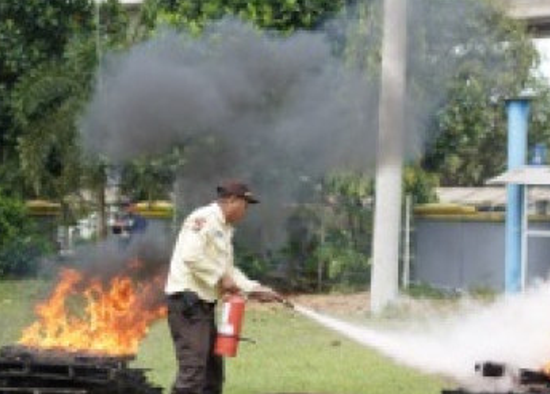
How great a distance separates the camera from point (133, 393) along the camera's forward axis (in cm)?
1201

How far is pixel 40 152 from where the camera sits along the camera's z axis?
31565 millimetres

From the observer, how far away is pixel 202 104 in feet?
53.2

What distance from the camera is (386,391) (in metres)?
14.0

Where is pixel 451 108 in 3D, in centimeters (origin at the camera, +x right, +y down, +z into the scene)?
(437, -220, 3349)

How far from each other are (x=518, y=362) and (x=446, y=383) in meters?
3.39

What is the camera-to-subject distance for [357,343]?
63.5ft

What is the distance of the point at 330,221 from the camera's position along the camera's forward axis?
28567mm

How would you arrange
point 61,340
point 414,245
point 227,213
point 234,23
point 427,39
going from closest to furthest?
point 227,213 < point 61,340 < point 234,23 < point 427,39 < point 414,245

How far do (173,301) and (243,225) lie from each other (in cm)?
1541

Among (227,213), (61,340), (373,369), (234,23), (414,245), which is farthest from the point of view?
(414,245)

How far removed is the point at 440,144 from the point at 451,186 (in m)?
15.7

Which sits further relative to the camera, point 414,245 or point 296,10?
point 414,245

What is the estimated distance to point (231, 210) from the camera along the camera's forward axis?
416 inches

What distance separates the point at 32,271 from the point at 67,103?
3.99m

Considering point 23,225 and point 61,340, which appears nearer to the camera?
point 61,340

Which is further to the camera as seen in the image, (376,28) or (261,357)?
(376,28)

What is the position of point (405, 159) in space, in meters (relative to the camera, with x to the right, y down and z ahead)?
(2.37, -0.69, 24.69)

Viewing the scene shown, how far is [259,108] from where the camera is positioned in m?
17.3

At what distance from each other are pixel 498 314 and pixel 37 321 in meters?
4.29

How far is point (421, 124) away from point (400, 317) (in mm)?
5339

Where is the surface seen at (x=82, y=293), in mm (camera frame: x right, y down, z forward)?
(-1784, 900, 12702)

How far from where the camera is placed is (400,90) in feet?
70.0
